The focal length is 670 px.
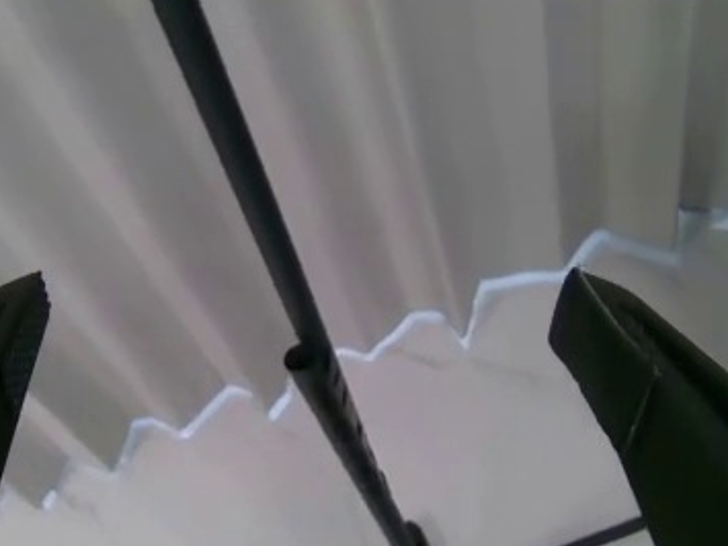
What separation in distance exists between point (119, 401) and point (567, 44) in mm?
1035

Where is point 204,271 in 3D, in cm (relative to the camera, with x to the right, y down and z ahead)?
(-28.3, -0.1, 115.4)

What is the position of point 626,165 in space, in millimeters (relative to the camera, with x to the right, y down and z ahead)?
(460, -190, 1297)

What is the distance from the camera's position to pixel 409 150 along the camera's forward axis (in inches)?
43.71

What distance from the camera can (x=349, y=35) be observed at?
0.972 m

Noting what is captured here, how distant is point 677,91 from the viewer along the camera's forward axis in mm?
1198

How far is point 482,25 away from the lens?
3.366 feet

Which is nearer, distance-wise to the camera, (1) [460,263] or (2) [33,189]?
(2) [33,189]

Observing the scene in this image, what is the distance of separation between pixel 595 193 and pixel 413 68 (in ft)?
1.646

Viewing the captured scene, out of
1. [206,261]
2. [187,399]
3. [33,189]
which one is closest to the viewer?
[33,189]

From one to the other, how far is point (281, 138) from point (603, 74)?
0.528 m

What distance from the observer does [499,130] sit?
1.165 m

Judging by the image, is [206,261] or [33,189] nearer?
[33,189]

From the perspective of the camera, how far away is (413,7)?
0.970 meters

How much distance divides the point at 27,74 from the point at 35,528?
92.2 cm

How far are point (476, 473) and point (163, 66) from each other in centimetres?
82.9

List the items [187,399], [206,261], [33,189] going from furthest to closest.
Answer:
1. [187,399]
2. [206,261]
3. [33,189]

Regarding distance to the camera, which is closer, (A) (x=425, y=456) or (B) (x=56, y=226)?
(B) (x=56, y=226)

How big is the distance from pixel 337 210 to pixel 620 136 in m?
0.505

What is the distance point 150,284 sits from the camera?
1.149 meters

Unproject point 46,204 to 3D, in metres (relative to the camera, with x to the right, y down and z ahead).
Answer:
(-0.487, -0.107, 0.966)

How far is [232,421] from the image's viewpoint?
53.28 inches

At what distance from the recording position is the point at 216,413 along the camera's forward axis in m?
1.373
